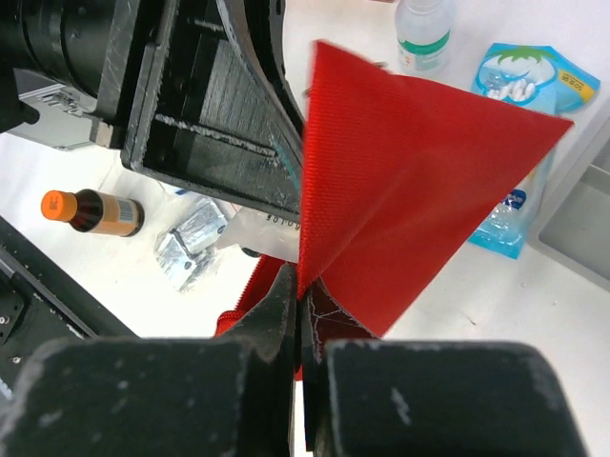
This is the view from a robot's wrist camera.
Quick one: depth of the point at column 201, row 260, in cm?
I'd estimate 38.7 centimetres.
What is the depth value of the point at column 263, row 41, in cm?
Looks like 15.3 centimetres.
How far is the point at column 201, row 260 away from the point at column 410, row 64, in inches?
Close to 10.8 inches.
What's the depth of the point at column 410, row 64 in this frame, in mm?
The point at column 410, row 64 sits about 327 millimetres away.
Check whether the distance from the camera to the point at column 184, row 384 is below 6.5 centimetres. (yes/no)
Yes.
